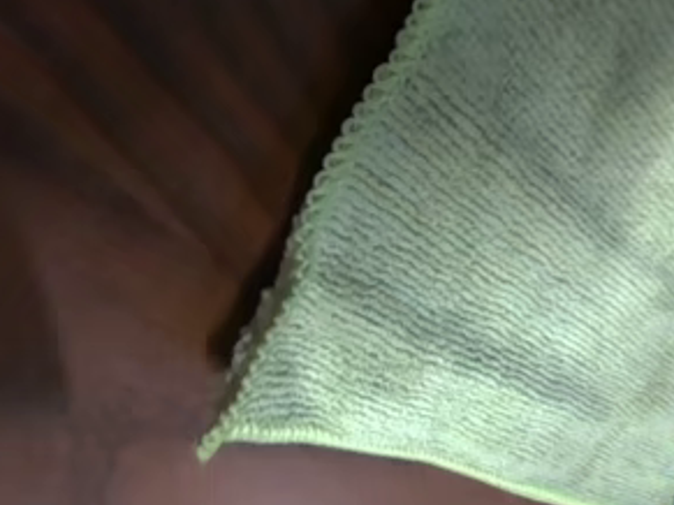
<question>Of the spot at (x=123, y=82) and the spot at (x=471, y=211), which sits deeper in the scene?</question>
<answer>the spot at (x=471, y=211)</answer>
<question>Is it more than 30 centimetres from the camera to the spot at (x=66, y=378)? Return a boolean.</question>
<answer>false</answer>
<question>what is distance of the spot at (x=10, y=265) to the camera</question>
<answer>roughly 10.3 centimetres</answer>
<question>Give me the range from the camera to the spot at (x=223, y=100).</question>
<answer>roughly 10.8 centimetres</answer>
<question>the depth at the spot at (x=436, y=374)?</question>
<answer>roughly 15.9 centimetres</answer>
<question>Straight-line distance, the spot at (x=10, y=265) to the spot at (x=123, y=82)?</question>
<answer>roughly 2.9 centimetres</answer>
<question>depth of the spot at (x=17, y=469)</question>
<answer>roughly 12.0 centimetres</answer>
